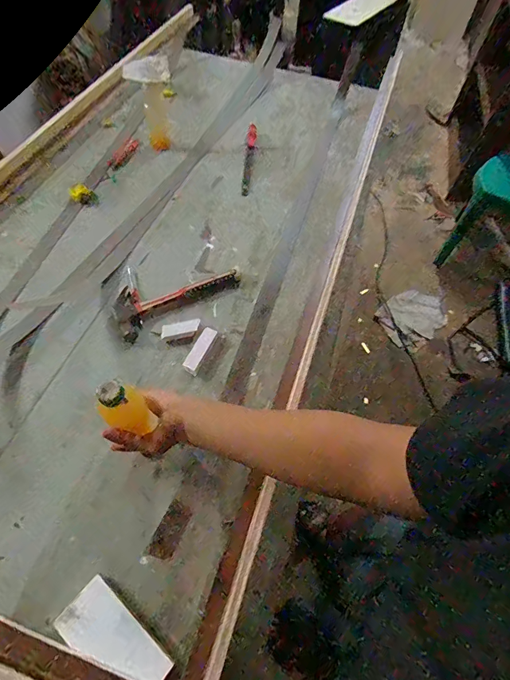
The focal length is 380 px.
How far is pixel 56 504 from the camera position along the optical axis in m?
0.57

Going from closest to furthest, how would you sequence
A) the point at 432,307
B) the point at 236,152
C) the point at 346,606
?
the point at 346,606, the point at 236,152, the point at 432,307

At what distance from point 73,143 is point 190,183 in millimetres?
366

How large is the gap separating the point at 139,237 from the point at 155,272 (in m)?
0.12

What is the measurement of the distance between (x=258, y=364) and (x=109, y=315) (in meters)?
0.31

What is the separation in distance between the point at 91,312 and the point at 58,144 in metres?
0.60

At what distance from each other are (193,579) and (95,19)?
2.80 metres

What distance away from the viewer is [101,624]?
474 millimetres

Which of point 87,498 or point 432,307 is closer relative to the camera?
point 87,498

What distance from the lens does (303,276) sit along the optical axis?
0.86 m

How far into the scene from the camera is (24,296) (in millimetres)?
750

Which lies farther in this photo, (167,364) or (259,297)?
(259,297)

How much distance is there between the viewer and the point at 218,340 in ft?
2.43

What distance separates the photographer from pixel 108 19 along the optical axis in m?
2.13

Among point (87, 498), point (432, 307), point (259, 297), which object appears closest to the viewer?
point (87, 498)

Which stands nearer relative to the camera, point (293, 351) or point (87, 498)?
point (87, 498)

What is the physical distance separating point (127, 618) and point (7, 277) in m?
0.70

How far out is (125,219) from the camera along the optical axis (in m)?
0.93

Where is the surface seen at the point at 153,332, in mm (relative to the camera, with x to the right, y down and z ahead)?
(-196, -14, 739)

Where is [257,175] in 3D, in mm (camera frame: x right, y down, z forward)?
(7, -449, 1047)

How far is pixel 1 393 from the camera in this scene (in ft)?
2.21

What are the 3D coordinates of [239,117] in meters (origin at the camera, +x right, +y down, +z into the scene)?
(-0.052, -0.732, 1.259)

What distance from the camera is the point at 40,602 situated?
19.53 inches
